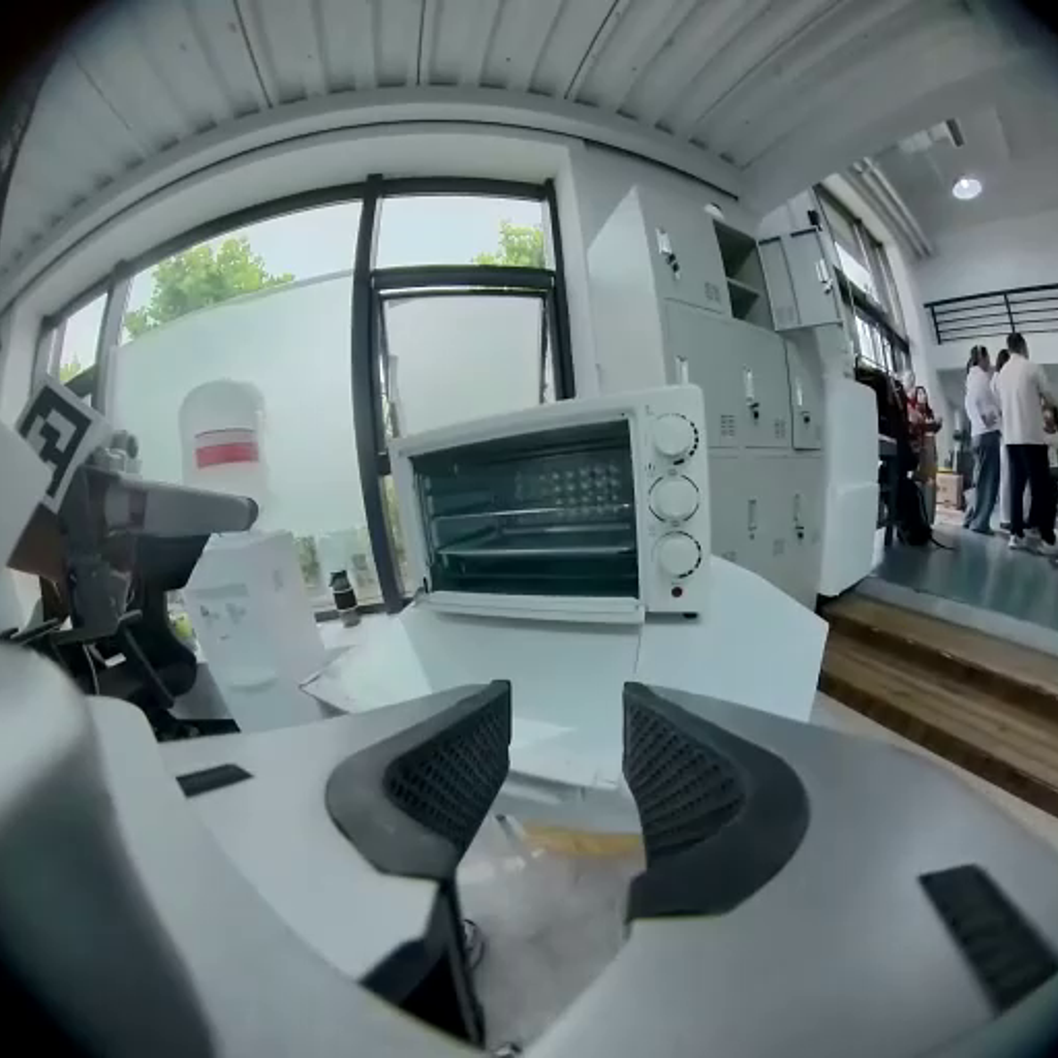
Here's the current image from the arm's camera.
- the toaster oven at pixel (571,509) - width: 253 millimeters
